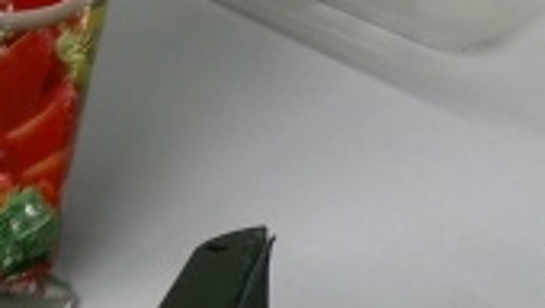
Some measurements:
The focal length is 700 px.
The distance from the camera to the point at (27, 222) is 17.3 cm.
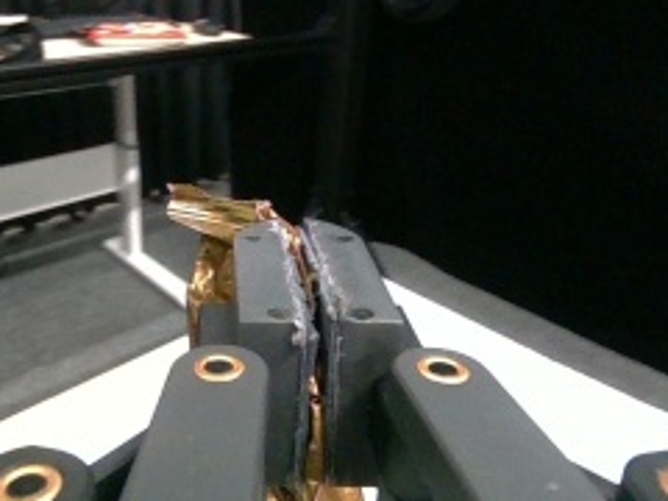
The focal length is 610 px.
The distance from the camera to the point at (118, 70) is 106.6 cm.
